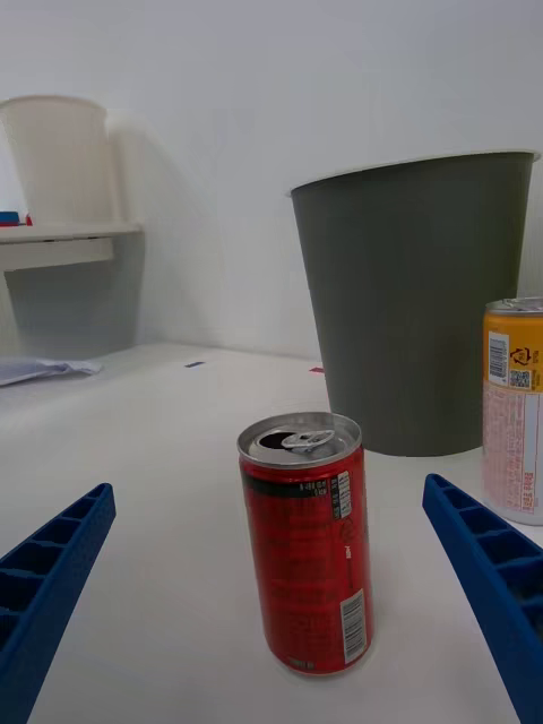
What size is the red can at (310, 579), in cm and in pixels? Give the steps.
True size ≈ 10.9 cm
Endpoints: (298, 413), (318, 675)
Size in pixels = sqrt((318 - 298)^2 + (675 - 413)^2) = 263 px
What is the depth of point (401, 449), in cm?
36.9
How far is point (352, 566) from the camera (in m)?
0.176
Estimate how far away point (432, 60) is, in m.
0.472
